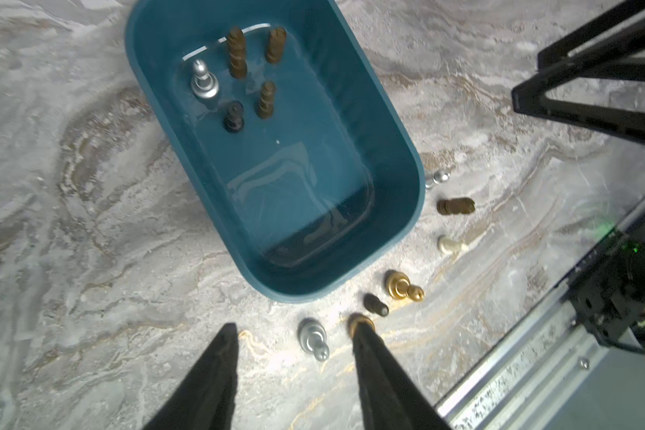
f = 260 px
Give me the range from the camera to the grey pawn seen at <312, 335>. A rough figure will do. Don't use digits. nine inches
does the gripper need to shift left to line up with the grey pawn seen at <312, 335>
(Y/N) N
